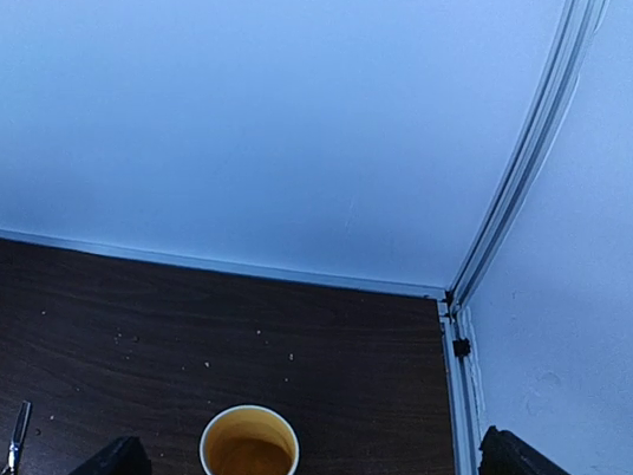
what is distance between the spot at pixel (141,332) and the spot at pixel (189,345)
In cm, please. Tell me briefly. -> roughly 7.6 centimeters
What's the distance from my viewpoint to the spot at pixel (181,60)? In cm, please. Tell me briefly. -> 42.2 centimeters, roughly.
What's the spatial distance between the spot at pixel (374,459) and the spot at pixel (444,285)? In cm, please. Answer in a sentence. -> My estimate is 30.9 centimeters.
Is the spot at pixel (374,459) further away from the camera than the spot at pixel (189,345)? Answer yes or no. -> No.
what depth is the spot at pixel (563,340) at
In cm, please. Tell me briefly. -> Estimated at 36.5 centimeters.
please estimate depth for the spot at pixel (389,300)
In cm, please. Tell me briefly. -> 61.5 centimeters.
